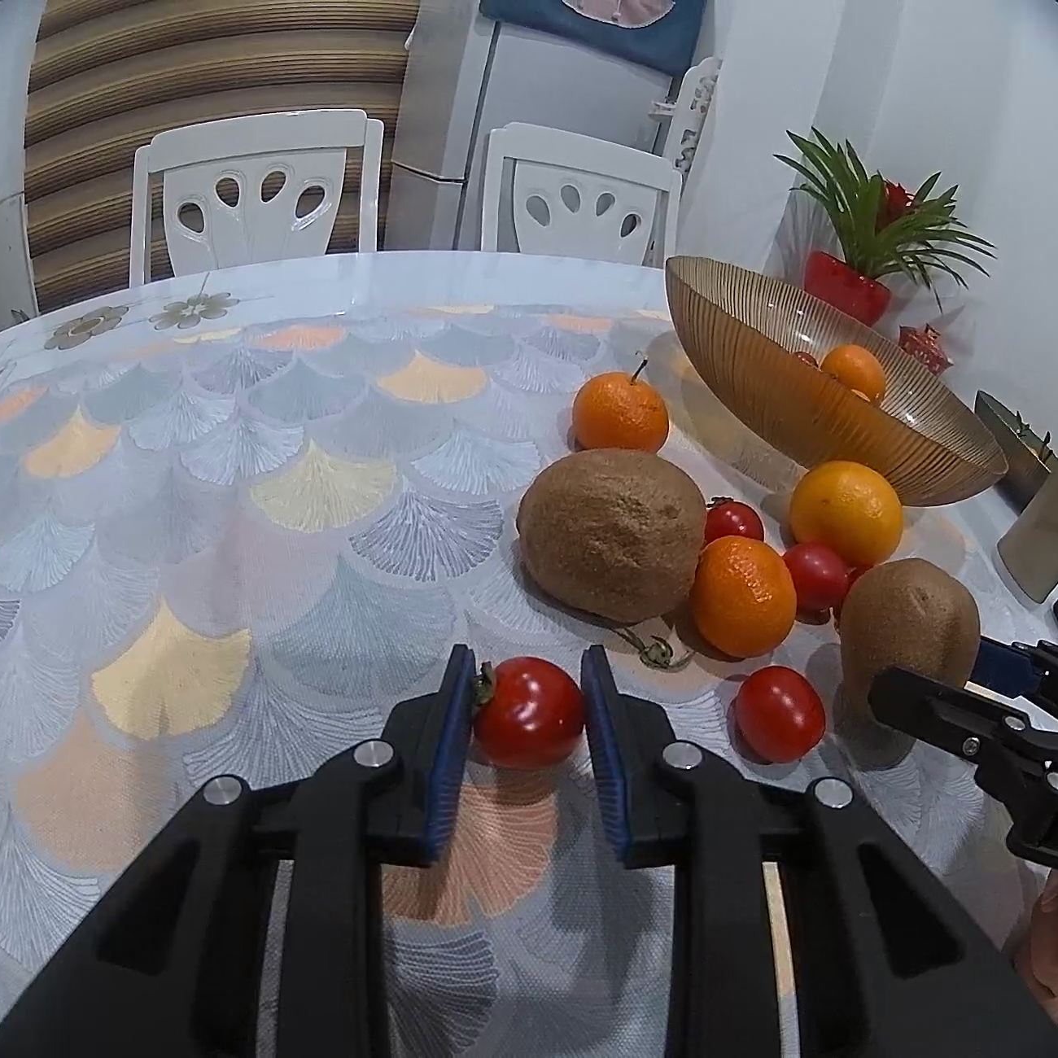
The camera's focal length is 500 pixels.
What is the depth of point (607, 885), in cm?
10.3
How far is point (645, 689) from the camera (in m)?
0.148
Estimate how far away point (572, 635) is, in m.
0.157
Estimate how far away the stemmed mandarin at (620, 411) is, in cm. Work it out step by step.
Physical size: about 4.4 cm
Edge pixels: (571, 409), (668, 414)
Apparent size = sqrt((668 - 571)^2 + (414 - 409)^2) = 97 px
Depth = focal length * physical size / apparent size = 500 * 4.4 / 97 = 22.7 cm
